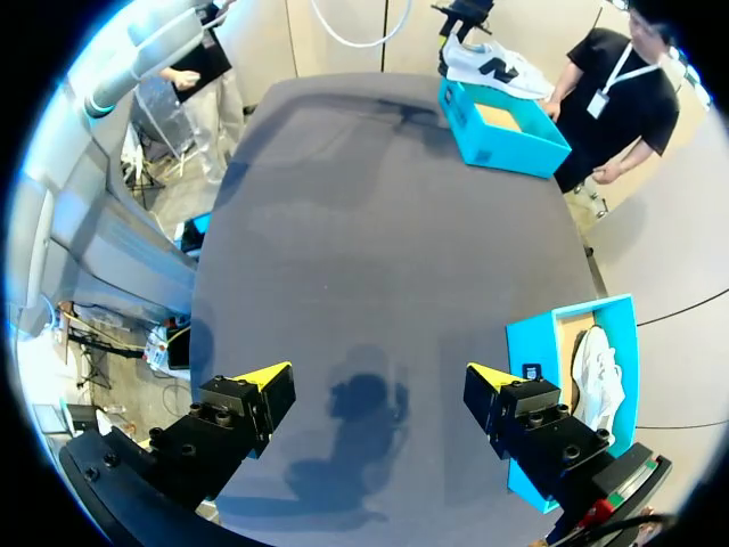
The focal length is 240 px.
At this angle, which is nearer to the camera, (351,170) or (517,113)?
(351,170)

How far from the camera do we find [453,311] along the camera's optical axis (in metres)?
0.42

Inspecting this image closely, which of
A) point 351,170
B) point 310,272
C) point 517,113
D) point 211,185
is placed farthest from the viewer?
point 211,185

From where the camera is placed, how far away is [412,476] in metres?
0.32

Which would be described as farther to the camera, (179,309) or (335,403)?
(179,309)

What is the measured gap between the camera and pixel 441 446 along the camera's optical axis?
34.5cm

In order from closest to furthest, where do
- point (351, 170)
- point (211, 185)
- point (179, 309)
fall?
point (351, 170) < point (179, 309) < point (211, 185)

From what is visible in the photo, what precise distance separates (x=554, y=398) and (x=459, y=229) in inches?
17.72

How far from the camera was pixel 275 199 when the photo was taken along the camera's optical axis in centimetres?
48.2

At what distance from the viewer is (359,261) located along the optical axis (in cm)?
44.5

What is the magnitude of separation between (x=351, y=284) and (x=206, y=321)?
0.31 meters

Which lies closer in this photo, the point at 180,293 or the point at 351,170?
the point at 351,170

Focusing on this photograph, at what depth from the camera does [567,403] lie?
0.36 meters

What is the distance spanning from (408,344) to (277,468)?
0.35 meters

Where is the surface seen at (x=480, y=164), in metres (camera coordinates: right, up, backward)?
(0.260, 0.302, -0.537)

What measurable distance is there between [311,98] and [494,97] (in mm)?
658

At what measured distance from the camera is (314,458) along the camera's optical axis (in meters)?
0.33

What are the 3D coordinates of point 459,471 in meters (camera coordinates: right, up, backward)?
(0.149, -0.359, -0.327)

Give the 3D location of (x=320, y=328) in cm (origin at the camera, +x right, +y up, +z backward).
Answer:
(-10.4, -8.5, -40.3)

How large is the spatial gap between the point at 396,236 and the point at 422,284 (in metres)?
0.11

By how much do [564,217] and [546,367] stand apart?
0.47 metres

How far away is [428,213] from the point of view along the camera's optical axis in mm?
485

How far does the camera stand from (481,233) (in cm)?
47.9
